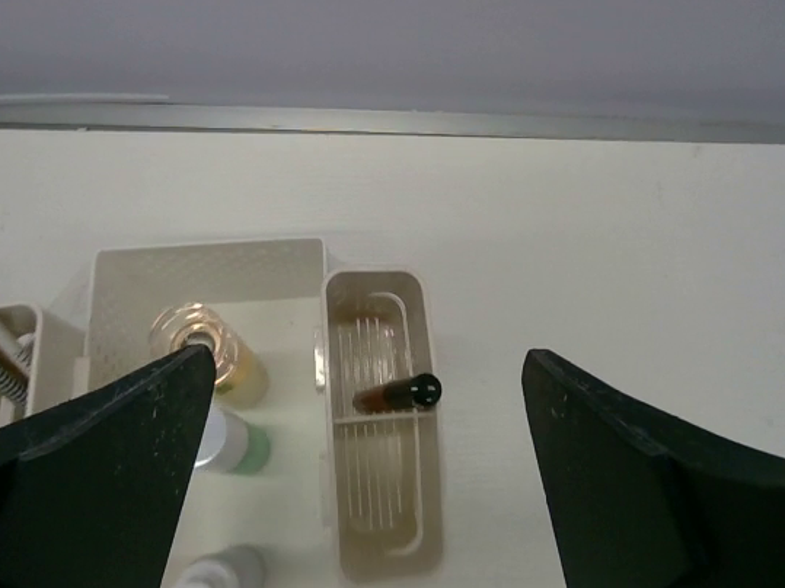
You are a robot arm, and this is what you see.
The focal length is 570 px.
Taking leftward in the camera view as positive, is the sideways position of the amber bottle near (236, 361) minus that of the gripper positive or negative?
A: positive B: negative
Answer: A: positive
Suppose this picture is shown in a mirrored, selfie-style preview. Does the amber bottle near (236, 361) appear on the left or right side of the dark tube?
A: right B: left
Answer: A: right
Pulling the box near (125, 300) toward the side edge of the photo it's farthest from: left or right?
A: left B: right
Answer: B: right
